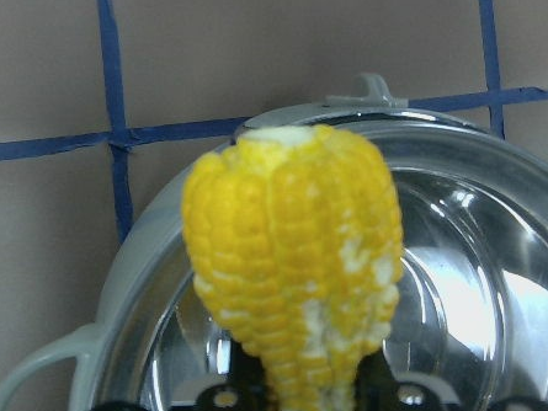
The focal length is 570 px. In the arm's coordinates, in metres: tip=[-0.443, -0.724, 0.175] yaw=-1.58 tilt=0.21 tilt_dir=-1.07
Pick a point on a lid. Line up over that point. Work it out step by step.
Lid: at (525, 292)
Spot straight below the gripper: (299, 350)
Error right in the image: about 0.131 m
Error up in the image: about -0.014 m, after correcting for the viewing angle (in raw pixels, the point is above the landing spot)
Image right, in the arm's axes = (cos(yaw), sin(yaw)) = (cos(-1.58), sin(-1.58)) = (-0.009, -1.000)
Image up, in the arm's axes = (-sin(yaw), cos(yaw)) = (1.000, -0.009)
Move = error right * image right + error up * image up = 0.131 * (-0.009, -1.000) + (-0.014) * (1.000, -0.009) = (-0.015, -0.131) m
Target = tip + move = (-0.443, -0.724) + (-0.015, -0.131) = (-0.458, -0.855) m
Distance to move = sqrt((-0.015)^2 + (-0.131)^2) = 0.132 m
Lined up to begin with (within 0.02 m)? 0.132 >= 0.02, so no
